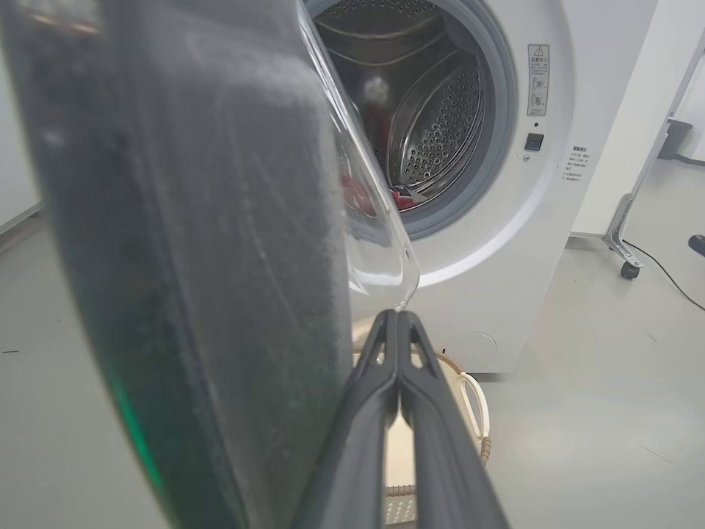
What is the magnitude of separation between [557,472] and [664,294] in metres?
0.758

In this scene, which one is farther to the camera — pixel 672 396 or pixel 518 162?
pixel 672 396

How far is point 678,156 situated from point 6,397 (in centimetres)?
340.4

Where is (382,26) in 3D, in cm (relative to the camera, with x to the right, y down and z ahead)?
(5.0, -39.7, 58.4)

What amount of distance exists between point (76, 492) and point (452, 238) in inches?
23.71

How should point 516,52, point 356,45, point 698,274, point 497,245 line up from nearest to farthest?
point 516,52 < point 497,245 < point 356,45 < point 698,274

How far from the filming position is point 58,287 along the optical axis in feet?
2.735

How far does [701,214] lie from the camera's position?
1.438 meters

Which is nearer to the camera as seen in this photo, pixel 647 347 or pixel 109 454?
pixel 109 454

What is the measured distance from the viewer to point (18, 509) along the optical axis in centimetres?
46.8

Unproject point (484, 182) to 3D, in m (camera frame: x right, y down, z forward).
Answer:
(0.172, -0.106, 0.452)

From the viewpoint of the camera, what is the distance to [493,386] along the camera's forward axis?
25.41 inches

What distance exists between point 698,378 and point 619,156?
0.622m

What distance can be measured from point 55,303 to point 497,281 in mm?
881

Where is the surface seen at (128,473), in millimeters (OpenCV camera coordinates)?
(-304, 285, 513)

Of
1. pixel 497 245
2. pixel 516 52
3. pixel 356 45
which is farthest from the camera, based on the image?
pixel 356 45

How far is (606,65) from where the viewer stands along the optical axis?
1.173ft

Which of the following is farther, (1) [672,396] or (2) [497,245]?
(1) [672,396]

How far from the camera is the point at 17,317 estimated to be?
751 millimetres

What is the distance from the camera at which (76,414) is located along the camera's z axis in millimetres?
584

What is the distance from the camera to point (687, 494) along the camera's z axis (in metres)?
0.484

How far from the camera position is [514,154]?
433 millimetres

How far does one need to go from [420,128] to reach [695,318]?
0.889 meters
